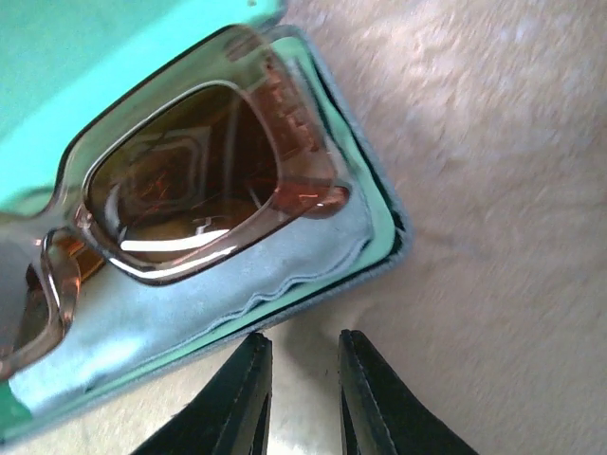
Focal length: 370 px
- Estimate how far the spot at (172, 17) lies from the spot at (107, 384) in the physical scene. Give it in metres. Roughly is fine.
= 0.12
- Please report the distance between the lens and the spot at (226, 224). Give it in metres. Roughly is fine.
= 0.09
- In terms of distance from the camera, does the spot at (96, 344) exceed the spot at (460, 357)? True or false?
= true
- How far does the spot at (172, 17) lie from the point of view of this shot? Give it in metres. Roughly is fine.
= 0.12
